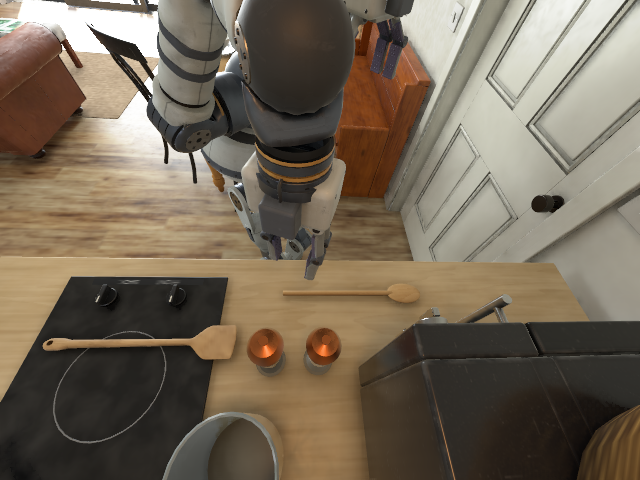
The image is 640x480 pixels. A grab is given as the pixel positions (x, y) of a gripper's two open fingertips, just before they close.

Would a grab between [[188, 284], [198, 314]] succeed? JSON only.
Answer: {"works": false, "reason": "misses"}

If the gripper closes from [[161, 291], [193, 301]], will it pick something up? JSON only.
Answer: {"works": true}

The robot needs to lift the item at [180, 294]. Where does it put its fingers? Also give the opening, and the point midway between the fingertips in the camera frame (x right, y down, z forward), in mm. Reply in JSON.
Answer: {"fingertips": [[168, 290], [185, 306]], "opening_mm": 48, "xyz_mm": [-265, 108, 477]}

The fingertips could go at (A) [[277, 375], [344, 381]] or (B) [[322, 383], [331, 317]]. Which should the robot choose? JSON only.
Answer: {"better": "B", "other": "misses"}

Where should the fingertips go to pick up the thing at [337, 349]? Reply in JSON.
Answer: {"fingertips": [[300, 334], [345, 360]]}

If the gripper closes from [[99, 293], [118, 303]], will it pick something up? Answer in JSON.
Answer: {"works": true}

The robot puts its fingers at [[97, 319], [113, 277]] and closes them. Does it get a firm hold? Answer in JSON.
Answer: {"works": true}

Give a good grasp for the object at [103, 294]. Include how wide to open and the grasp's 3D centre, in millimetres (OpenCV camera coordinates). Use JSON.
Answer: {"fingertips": [[92, 294], [129, 297]], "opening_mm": 64, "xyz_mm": [-379, 102, 467]}

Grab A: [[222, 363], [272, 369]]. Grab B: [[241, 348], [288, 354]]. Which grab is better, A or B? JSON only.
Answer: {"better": "B", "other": "slips"}

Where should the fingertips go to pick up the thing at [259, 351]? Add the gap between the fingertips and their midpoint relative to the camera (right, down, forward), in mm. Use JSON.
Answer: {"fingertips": [[239, 360], [290, 337]], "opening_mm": 71, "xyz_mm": [-73, 147, 349]}

